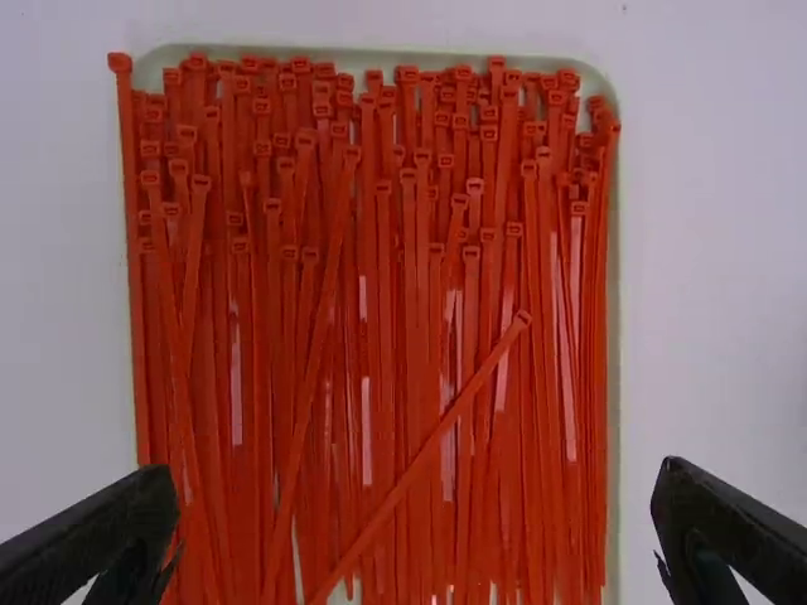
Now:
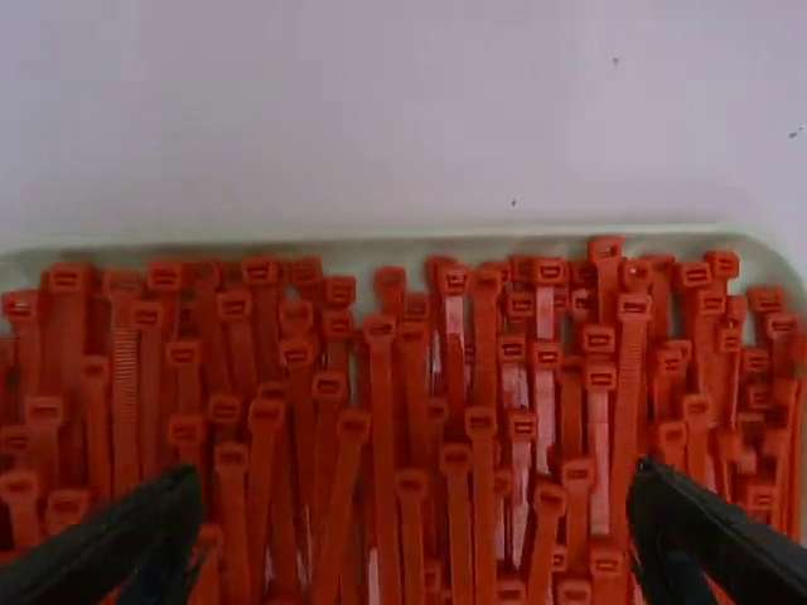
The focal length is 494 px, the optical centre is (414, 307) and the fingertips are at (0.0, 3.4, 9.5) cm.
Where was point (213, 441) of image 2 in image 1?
[276, 156]
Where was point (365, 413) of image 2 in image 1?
[358, 146]
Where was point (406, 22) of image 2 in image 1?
out of view
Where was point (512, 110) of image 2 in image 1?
out of view
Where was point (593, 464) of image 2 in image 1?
[484, 182]
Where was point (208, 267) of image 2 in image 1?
[272, 62]
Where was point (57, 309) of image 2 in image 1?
[190, 80]
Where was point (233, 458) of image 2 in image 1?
[287, 165]
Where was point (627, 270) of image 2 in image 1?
[507, 74]
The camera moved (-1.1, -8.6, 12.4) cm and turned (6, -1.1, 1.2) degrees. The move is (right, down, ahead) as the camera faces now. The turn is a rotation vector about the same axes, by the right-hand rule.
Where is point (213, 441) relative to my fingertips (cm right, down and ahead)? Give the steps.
Same point in image 1: (276, 156)
Lens distortion: small
With the camera's turn undone = (276, 156) rotated by (-6, 1.1, -1.2) degrees = (287, 214)
Shift in y = 214 − 441 = -227 px
Pixels from centre = 214 − 307 = -93 px
Depth = (focal length × move down − pixels from centre × move ahead) / shift = (494 × (-8.6) − (-93) × 12.4) / (-227) = (-4248.4 − (-1153.2)) / (-227) = -3095.2 / (-227) = 13.6 cm
Right of the camera = (x − centre x) × depth / focal length = (213 − 414) × 13.6 / 494 = -5.5 cm
Down from the camera = (y − centre y) × depth / focal length = (441 − 307) × 13.6 / 494 = 3.7 cm
Offset = (right, down, depth) − fingertips = (-5.5, 3.7, 13.6) − (0.0, 3.4, 9.5) = (-5.5, 0.3, 4.1) cm
Would the fingertips close on that exact spot? no
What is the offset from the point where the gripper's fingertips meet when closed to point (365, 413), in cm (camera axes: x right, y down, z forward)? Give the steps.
Same point in image 1: (358, 146)
Lens distortion: small
With the camera's turn undone = (358, 146) rotated by (-6, 1.1, -1.2) degrees = (366, 203)
Shift in y = 203 − 413 = -210 px
Pixels from centre = 203 − 307 = -104 px
Depth = (focal length × move down − pixels from centre × move ahead) / shift = (494 × (-8.6) − (-104) × 12.4) / (-210) = (-4248.4 − (-1289.6)) / (-210) = -2958.8 / (-210) = 14.1 cm
Right of the camera = (x − centre x) × depth / focal length = (365 − 414) × 14.1 / 494 = -1.4 cm
Down from the camera = (y − centre y) × depth / focal length = (413 − 307) × 14.1 / 494 = 3.0 cm
Offset = (right, down, depth) − fingertips = (-1.4, 3.0, 14.1) − (0.0, 3.4, 9.5) = (-1.4, -0.4, 4.6) cm
Would the fingertips close on that exact spot? no
